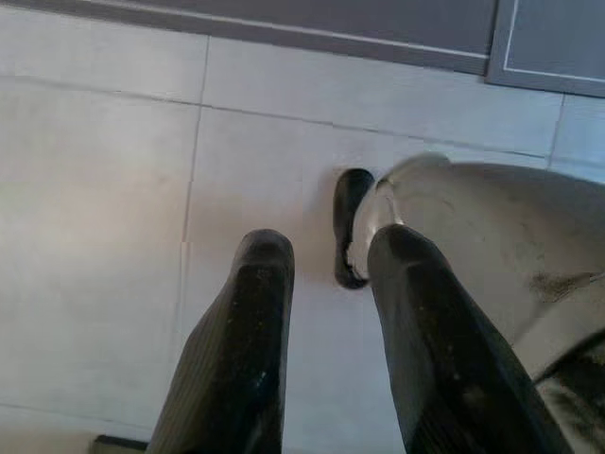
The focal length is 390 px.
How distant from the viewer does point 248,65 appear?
1.906 feet

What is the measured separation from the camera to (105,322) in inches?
25.03

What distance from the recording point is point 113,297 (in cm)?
62.9

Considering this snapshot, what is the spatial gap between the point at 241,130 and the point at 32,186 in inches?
13.68

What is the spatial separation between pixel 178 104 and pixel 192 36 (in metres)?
0.103

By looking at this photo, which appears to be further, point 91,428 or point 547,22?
point 91,428

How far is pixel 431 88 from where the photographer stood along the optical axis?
0.585 metres

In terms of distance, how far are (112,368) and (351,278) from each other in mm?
433

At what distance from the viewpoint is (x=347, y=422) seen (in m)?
0.669

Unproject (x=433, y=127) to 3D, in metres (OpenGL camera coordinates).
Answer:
(0.200, 0.155, -0.596)

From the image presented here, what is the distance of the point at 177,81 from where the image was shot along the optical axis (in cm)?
58.5

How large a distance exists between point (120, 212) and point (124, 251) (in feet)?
0.208

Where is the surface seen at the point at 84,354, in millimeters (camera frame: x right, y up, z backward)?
(-373, -216, -642)

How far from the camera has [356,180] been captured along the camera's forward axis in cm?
58.1

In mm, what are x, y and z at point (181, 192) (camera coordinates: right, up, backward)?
(-198, 54, -610)

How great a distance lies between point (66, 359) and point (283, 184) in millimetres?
472

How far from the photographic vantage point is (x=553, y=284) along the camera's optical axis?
0.107 m

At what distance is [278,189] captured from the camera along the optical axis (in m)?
0.609

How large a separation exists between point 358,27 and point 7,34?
0.528 meters
